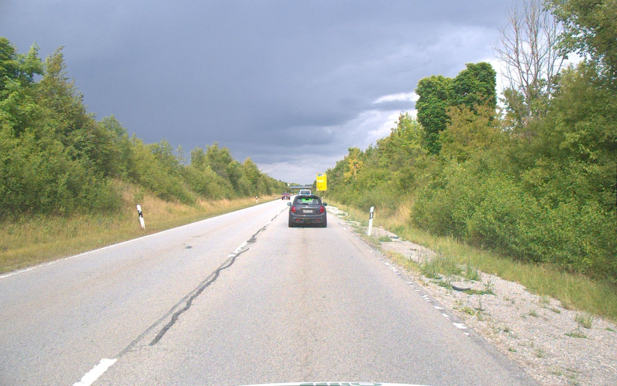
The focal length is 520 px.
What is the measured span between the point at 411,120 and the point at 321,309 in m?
42.7

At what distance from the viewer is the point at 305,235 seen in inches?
735

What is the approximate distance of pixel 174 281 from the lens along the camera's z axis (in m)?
8.87

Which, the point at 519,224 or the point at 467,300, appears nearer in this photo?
the point at 467,300

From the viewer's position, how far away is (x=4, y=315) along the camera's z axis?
6399 millimetres

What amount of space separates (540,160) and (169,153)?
127 feet

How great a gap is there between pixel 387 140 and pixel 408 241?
119 feet

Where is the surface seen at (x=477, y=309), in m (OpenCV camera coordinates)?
(2.13, 1.48, 6.72)

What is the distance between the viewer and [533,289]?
29.9ft

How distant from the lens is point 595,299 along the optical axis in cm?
796

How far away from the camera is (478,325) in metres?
6.06

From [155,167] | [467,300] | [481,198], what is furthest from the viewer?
[155,167]

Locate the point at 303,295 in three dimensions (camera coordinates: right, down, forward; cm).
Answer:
(-15, 151, 783)

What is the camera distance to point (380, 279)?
9.30 metres

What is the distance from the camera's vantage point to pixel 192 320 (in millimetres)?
6194

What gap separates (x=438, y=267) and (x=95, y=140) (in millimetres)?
21577

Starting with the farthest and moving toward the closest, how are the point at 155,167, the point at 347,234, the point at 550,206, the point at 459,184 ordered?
1. the point at 155,167
2. the point at 347,234
3. the point at 459,184
4. the point at 550,206

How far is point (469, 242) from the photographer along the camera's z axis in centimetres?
1654

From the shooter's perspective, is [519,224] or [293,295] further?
[519,224]

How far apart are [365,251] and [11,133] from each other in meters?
14.1

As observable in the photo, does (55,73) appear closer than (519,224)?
No

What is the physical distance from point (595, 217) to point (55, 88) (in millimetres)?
25155

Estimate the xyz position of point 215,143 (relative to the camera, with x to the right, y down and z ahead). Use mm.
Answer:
(-14185, -6339, 75361)
